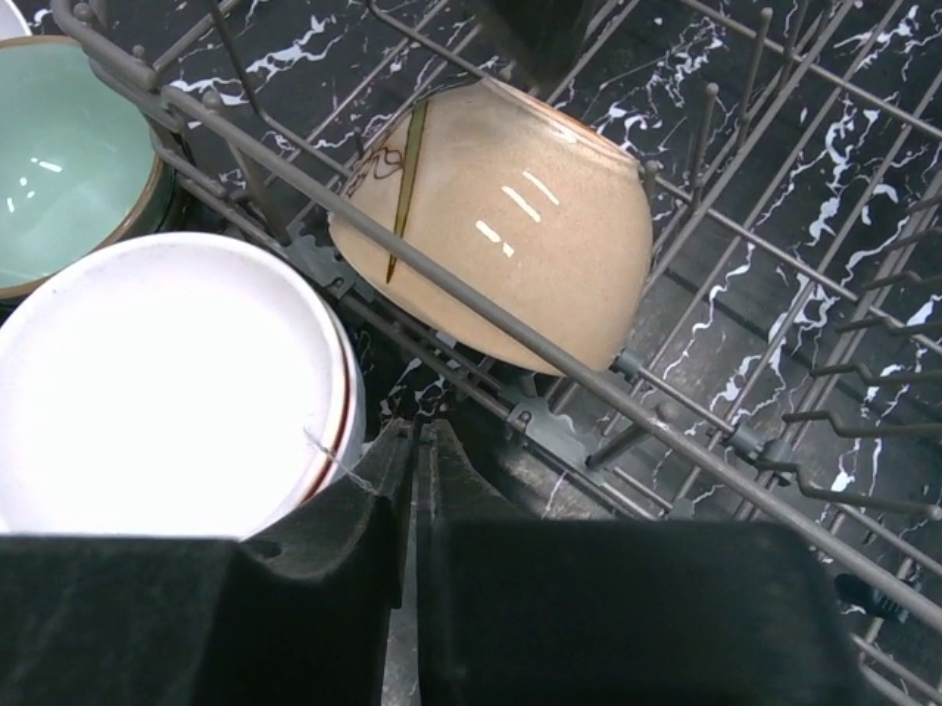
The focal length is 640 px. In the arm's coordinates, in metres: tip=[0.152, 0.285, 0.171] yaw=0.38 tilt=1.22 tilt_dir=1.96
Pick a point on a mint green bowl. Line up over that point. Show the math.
Mint green bowl: at (15, 175)
Where the gripper would land: (438, 510)
Gap right in the image ≈ -0.186 m
Gap up in the image ≈ 0.141 m
Image right, in the arm's axes = (cos(yaw), sin(yaw)) = (cos(0.38), sin(0.38)) = (0.929, 0.371)
Image up, in the arm's axes = (-sin(yaw), cos(yaw)) = (-0.371, 0.929)
Move = gap right * image right + gap up * image up = -0.186 * (0.929, 0.371) + 0.141 * (-0.371, 0.929) = (-0.225, 0.062) m
Goal = tip + move = (0.152, 0.285) + (-0.225, 0.062) = (-0.073, 0.347) m
Length of the move = sqrt((-0.225)^2 + 0.062^2) = 0.233 m
Lined up before the move (within 0.02 m)? 0.233 >= 0.02, so no
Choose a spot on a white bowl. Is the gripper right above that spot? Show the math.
White bowl: at (158, 396)
Where the gripper would land: (438, 510)
Gap right in the image ≈ -0.084 m
Gap up in the image ≈ 0.024 m
Image right, in the arm's axes = (cos(yaw), sin(yaw)) = (cos(0.38), sin(0.38)) = (0.929, 0.371)
Image up, in the arm's axes = (-sin(yaw), cos(yaw)) = (-0.371, 0.929)
Move = gap right * image right + gap up * image up = -0.084 * (0.929, 0.371) + 0.024 * (-0.371, 0.929) = (-0.087, -0.009) m
Goal = tip + move = (0.152, 0.285) + (-0.087, -0.009) = (0.065, 0.276) m
Length of the move = sqrt((-0.087)^2 + (-0.009)^2) = 0.087 m
Lined up (within 0.02 m)? 0.087 >= 0.02, so no
